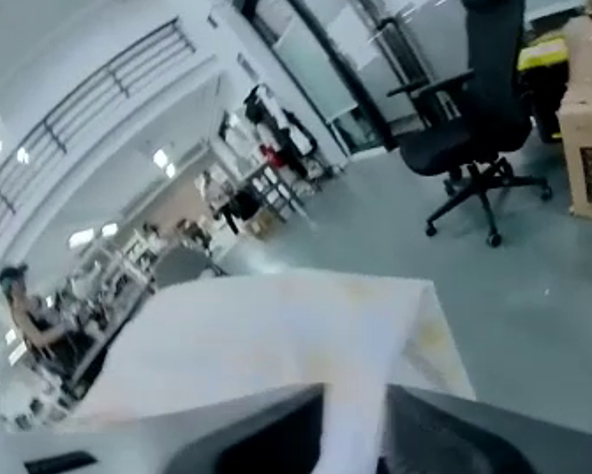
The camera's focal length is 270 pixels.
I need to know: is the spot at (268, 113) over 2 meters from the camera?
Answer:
Yes.
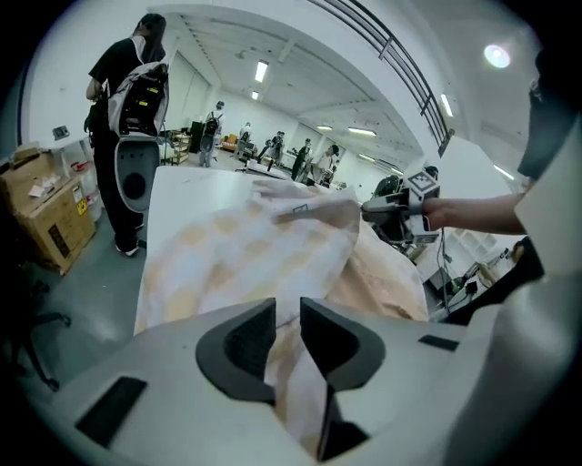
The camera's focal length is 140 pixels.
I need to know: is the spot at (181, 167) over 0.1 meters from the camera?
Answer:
Yes.
